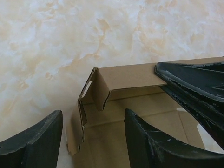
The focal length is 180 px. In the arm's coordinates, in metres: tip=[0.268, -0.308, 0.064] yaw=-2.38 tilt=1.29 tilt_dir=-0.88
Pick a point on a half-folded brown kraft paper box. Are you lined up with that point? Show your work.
Half-folded brown kraft paper box: pixel (126, 79)
Where the gripper would land if it went straight down: (92, 114)
Error right in the image ≈ 0.015 m
Error up in the image ≈ 0.016 m
Image right, in the arm's axes = (cos(yaw), sin(yaw)) = (cos(-2.38), sin(-2.38)) = (-0.724, -0.690)
Image up, in the arm's axes = (-sin(yaw), cos(yaw)) = (0.690, -0.724)
Move = error right · image right + error up · image up = 0.015 · (-0.724, -0.690) + 0.016 · (0.690, -0.724) = (0.000, -0.022) m
New position = tip + move = (0.268, -0.308) + (0.000, -0.022) = (0.268, -0.330) m
Distance to move = √(0.000² + (-0.022)²) = 0.022 m
Lined up (within 0.02 m)? 0.022 ≥ 0.02, so no
